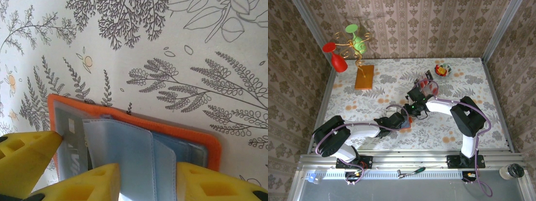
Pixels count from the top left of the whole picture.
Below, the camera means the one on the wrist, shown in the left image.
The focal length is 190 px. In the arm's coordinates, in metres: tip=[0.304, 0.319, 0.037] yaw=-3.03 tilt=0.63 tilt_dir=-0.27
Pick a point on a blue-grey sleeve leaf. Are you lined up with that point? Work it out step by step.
Blue-grey sleeve leaf: at (129, 148)
Where the gripper would land if lowered vertically: (163, 156)
Gap right in the image ≈ -0.025 m
Gap up in the image ≈ -0.001 m
Image right, in the arm's axes = (cos(yaw), sin(yaw)) = (cos(-3.03), sin(-3.03)) = (-0.994, -0.111)
Image up, in the arm's axes = (-sin(yaw), cos(yaw)) = (0.111, -0.994)
Move = gap right × image right + gap up × image up = -0.025 × (-0.994, -0.111) + (-0.001) × (0.111, -0.994) = (0.025, 0.004) m
Goal = tip + move = (0.304, 0.319) + (0.025, 0.004) = (0.329, 0.323) m
Distance to move = √(0.025² + 0.004²) = 0.025 m
Lined up (within 0.02 m)? 0.025 ≥ 0.02, so no
